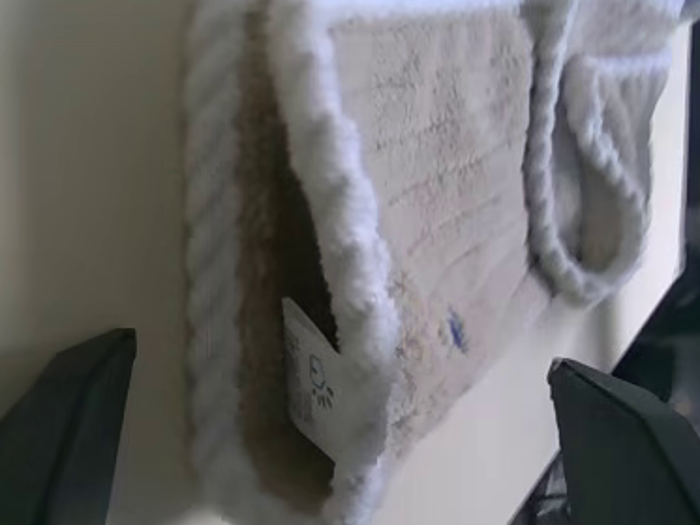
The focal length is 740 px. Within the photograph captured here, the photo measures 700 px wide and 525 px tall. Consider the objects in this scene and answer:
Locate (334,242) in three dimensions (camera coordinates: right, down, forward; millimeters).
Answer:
(-2, -3, 107)

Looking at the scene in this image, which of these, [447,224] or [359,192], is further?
[447,224]

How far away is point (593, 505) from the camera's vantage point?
10.9cm

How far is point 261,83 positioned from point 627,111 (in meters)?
0.215

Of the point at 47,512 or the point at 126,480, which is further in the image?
the point at 126,480

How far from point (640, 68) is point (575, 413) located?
0.827 ft

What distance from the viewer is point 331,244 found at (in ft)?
0.354

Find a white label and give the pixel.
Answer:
[319,389]

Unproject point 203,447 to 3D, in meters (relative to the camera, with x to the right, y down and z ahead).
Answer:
(-0.028, 0.035, 0.135)

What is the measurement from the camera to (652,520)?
0.093m

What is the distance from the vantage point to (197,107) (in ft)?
0.452

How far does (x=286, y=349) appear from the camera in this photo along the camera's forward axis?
142 millimetres

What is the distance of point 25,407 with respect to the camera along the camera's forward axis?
0.090 meters

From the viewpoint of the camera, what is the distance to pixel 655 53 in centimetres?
34.8

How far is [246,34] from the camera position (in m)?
0.140

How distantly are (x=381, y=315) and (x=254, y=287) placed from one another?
0.040 metres
